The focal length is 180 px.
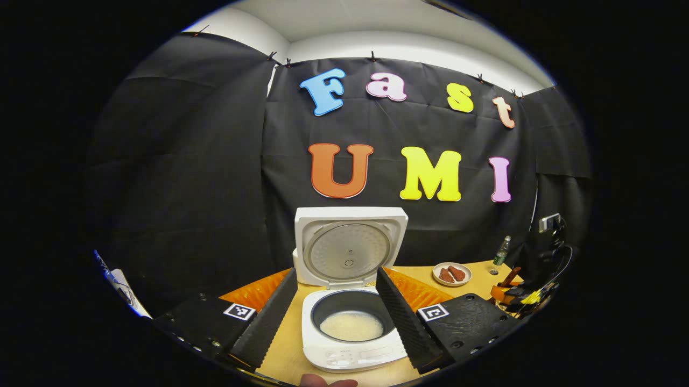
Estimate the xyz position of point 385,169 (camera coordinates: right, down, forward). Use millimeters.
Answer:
(198, -146, 788)

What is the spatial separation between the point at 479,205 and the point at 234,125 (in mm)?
1294

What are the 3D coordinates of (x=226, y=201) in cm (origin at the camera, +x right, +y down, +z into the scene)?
(-52.5, 2.9, 64.7)

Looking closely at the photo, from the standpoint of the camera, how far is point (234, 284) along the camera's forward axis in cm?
65.3

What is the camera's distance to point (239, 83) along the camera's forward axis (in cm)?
55.3

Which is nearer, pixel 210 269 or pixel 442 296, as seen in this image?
pixel 442 296

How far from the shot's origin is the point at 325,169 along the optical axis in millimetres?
815

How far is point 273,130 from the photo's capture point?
0.79 metres

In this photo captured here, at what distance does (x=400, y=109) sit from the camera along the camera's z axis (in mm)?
731

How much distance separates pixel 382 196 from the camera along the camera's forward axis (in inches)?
31.61

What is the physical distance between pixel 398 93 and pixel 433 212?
0.72 metres

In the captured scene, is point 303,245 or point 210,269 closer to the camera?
point 303,245

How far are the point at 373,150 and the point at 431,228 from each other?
20.68 inches

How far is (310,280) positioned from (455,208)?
760 millimetres

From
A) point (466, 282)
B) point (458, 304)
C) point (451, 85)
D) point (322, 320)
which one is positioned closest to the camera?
point (458, 304)

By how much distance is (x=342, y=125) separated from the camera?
0.79 meters

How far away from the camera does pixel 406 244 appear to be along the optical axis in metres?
0.79

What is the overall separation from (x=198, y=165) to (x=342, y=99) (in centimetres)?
77.2

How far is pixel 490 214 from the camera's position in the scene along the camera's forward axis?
0.67 meters

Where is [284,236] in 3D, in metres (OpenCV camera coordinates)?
(-0.326, 0.252, 0.888)

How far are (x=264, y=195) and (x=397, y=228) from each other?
728 millimetres

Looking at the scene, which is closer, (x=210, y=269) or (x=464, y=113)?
(x=210, y=269)

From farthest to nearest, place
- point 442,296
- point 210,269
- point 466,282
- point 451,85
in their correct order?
point 451,85
point 210,269
point 466,282
point 442,296
